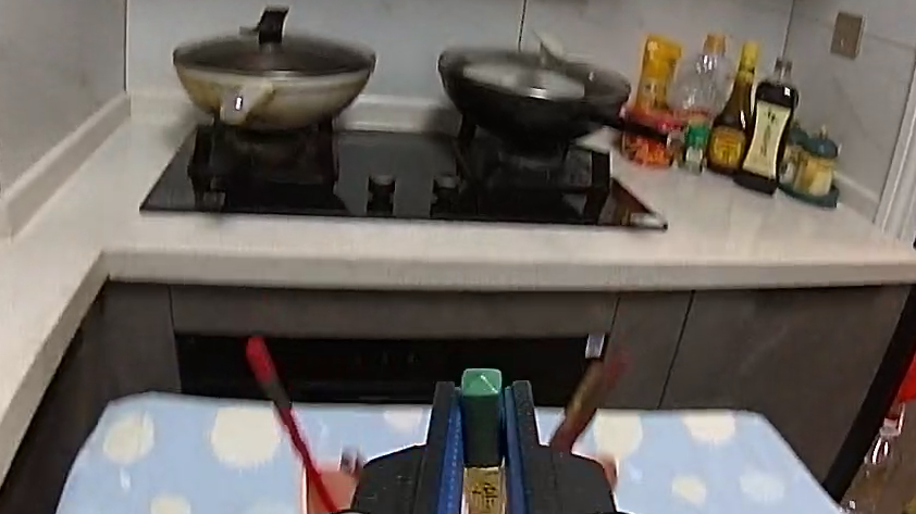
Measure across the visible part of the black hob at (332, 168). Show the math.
Physical span: about 71.2 cm
Opposite edges: (170, 163), (613, 179)
Span in the image = sqrt((613 - 170)^2 + (179 - 163)^2) = 443 px
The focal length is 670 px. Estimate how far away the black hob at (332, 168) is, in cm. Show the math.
Distance = focal length * physical span / span in the image = 670 * 71.2 / 443 = 107.7 cm
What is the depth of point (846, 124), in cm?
124.3
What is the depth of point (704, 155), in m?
1.323
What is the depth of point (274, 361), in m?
0.832
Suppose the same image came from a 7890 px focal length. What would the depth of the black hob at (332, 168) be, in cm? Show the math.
Distance = focal length * physical span / span in the image = 7890 * 71.2 / 443 = 1268.1 cm
